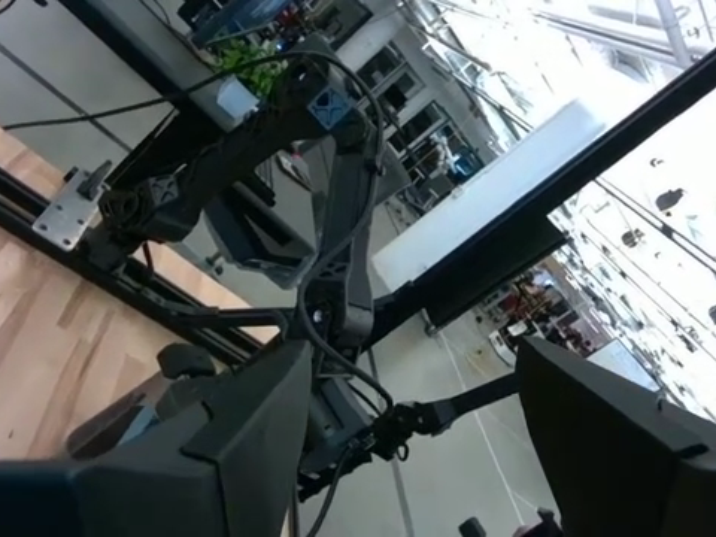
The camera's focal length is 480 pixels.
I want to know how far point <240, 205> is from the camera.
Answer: It's about 1107 millimetres away.
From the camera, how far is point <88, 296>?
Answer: Depth: 621 millimetres.
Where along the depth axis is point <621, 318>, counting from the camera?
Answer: Close to 4642 millimetres.
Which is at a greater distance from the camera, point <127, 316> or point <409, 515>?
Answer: The more distant is point <409, 515>.
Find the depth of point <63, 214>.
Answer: About 646 millimetres from the camera.
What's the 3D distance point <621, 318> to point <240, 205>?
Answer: It comes to 4587 millimetres.
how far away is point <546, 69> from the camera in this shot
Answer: Looks like 4642 millimetres.
